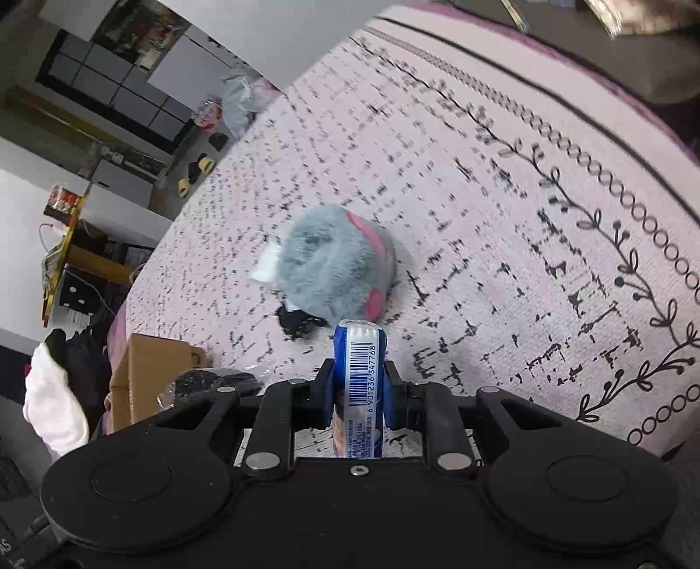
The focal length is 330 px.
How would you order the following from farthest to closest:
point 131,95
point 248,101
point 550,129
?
1. point 131,95
2. point 248,101
3. point 550,129

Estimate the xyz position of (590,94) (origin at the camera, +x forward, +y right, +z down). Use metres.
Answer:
(0.165, 0.173, -0.146)

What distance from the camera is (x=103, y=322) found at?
2.718 feet

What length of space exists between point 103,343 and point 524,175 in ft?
3.713

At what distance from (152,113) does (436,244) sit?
3.342m

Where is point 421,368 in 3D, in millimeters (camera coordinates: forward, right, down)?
(206, 40, 52)

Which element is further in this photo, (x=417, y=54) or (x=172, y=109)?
(x=172, y=109)

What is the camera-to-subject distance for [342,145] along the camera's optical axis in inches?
13.22

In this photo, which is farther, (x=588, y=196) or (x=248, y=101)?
(x=248, y=101)

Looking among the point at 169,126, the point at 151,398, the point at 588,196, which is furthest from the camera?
the point at 169,126

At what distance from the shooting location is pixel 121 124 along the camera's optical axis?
2205 millimetres

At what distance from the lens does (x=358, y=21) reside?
1.054m

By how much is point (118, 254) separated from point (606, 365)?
6.184 ft

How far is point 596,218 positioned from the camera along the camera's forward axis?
0.155 meters

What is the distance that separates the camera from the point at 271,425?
0.230 feet

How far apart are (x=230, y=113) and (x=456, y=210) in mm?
1638

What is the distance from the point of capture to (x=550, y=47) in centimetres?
23.1

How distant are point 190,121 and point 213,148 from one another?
3.743 ft

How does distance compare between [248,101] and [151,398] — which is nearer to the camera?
[151,398]

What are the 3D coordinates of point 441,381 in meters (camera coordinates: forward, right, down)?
(0.195, 0.051, 0.057)

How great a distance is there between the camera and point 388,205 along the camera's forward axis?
269mm

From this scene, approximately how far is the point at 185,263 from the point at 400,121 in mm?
429

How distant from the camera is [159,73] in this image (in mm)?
1702
